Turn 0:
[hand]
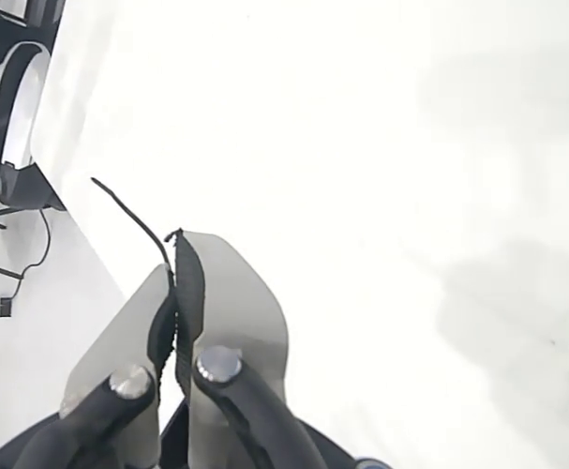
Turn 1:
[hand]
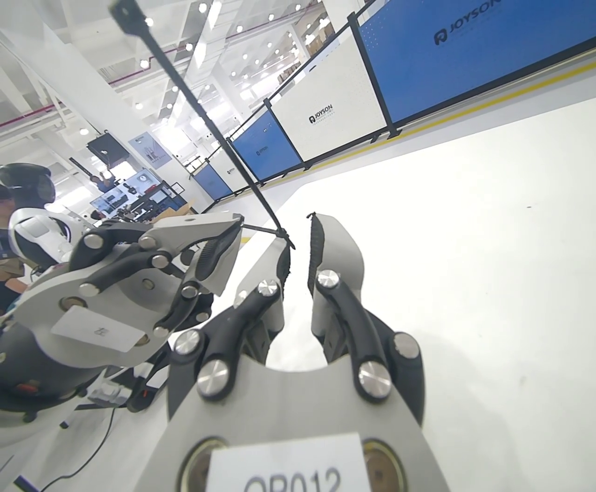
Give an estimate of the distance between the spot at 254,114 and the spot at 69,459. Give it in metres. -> Around 4.036 meters.
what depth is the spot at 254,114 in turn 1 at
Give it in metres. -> 3.180 meters, roughly.
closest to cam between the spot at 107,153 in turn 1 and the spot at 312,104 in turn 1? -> The spot at 312,104 in turn 1 is closer to the camera.
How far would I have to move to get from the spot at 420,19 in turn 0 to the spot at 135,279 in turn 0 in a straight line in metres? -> That's roughly 0.293 meters.
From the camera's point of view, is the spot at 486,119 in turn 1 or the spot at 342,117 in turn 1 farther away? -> Farther: the spot at 342,117 in turn 1
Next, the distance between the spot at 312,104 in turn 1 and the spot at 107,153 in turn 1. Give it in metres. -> About 3.857 meters.
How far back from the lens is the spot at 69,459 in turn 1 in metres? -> Maybe 1.474 meters.
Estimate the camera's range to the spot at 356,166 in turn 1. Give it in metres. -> Its depth is about 2.228 meters.
